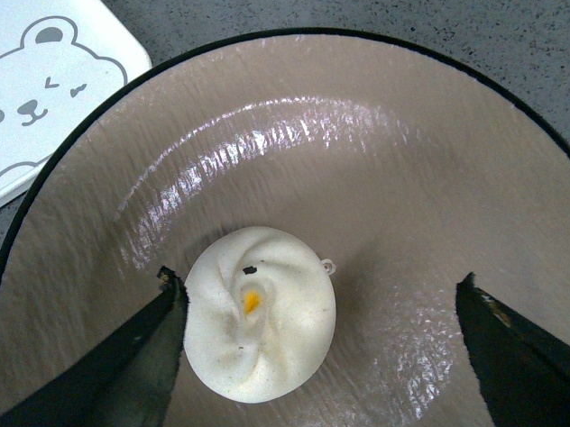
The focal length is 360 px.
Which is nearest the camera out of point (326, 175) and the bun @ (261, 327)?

The bun @ (261, 327) sits closer.

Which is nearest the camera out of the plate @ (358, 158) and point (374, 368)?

Point (374, 368) sits closer.

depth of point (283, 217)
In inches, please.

Somewhere near 6.1in.

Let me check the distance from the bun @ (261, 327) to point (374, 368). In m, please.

That's roughly 0.049m.

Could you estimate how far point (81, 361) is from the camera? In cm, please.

The depth is 6.8cm.

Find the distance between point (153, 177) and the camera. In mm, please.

I'd say 152mm.

